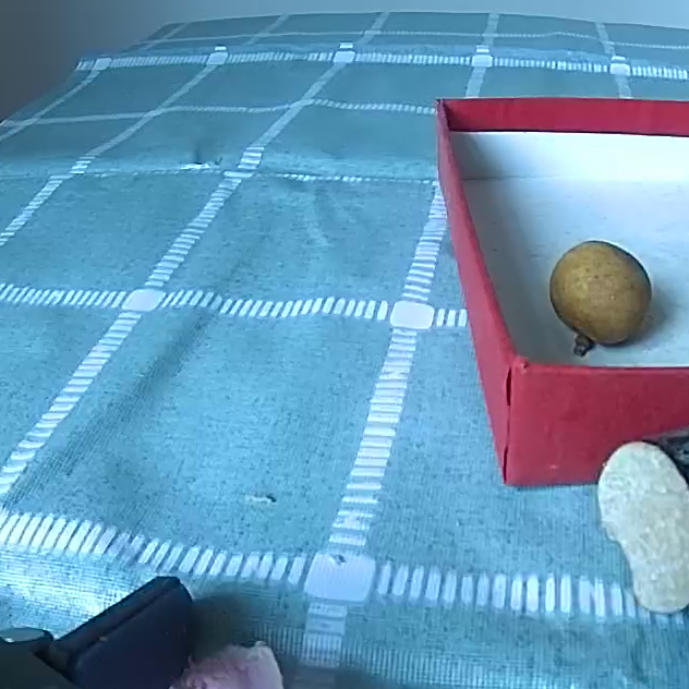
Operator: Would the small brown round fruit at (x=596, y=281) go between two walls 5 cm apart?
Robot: yes
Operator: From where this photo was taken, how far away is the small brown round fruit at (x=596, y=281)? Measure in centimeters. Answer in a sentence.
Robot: From the viewpoint of this photo, the small brown round fruit at (x=596, y=281) is 20.9 cm away.
